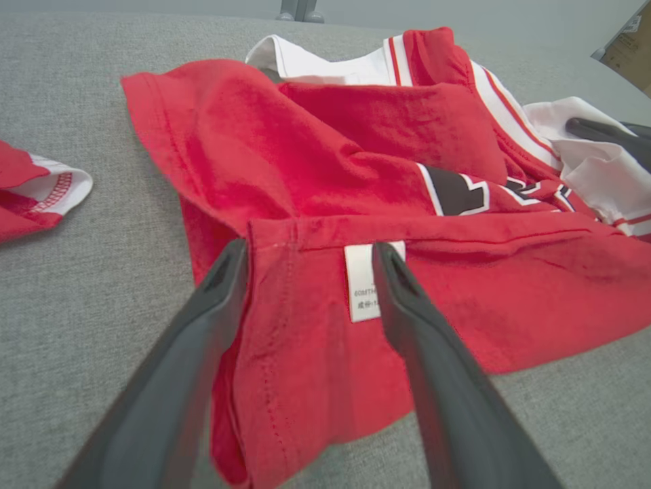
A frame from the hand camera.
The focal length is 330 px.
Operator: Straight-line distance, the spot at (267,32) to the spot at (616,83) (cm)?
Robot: approximately 47.9 cm
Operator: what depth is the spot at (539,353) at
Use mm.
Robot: approximately 171 mm
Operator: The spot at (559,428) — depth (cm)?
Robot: approximately 16.3 cm
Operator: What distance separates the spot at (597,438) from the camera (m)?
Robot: approximately 0.168 m
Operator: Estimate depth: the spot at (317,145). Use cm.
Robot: approximately 16.4 cm
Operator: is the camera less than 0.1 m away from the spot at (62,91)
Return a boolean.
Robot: false
